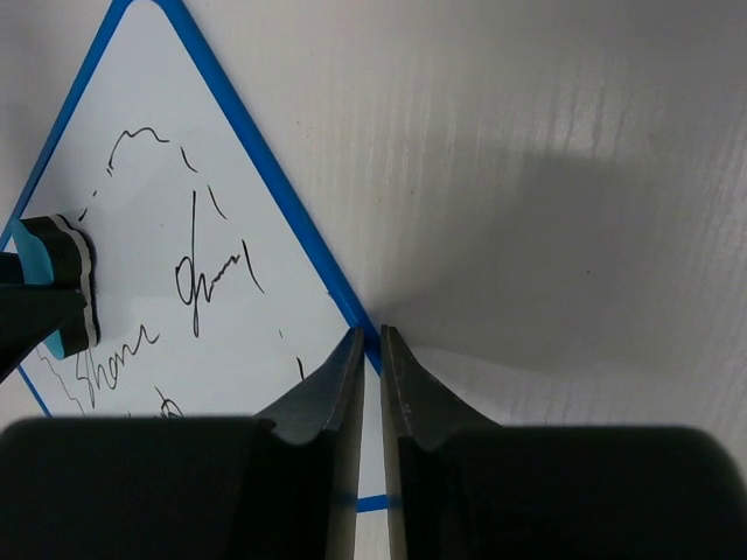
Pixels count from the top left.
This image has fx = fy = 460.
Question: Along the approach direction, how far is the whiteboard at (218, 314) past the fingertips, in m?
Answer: 0.031

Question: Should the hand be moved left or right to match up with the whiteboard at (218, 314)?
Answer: left

